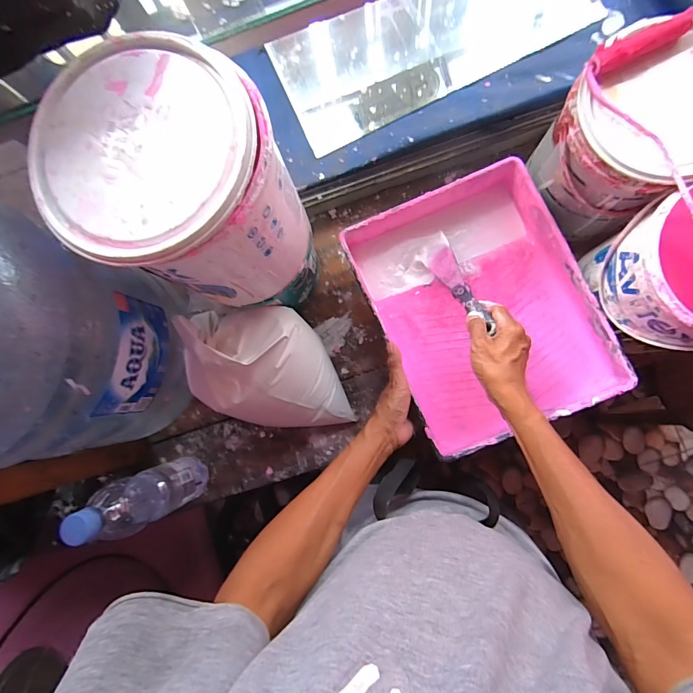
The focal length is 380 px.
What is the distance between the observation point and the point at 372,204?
64.0 centimetres

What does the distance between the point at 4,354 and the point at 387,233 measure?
469 millimetres

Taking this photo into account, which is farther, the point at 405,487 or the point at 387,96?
the point at 387,96

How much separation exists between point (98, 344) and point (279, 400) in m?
0.23

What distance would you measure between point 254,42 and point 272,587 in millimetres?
489

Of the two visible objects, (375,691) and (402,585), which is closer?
(375,691)

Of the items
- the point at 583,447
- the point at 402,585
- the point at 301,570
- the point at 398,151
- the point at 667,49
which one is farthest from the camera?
the point at 583,447

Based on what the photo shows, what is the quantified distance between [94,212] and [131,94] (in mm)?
95

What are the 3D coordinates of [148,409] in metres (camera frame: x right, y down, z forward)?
(-0.261, 0.084, 0.501)

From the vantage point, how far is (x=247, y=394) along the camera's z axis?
51.1 centimetres

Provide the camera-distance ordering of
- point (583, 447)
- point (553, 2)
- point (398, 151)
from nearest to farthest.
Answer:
point (398, 151) → point (553, 2) → point (583, 447)

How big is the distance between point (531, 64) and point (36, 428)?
81.2 cm

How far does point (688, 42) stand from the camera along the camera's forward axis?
1.319 ft

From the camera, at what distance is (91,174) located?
11.37 inches

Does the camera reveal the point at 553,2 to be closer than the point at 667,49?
No

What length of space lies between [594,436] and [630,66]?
1.12 metres

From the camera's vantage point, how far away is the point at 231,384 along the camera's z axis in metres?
0.50

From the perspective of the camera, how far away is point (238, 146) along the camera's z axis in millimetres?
276

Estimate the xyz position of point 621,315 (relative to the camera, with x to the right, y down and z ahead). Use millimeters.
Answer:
(347, -39, 478)

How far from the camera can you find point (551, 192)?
523 mm

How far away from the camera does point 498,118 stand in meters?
0.56

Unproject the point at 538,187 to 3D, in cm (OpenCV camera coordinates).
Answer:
(27.2, -22.6, 53.7)

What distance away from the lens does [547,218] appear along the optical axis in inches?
20.70
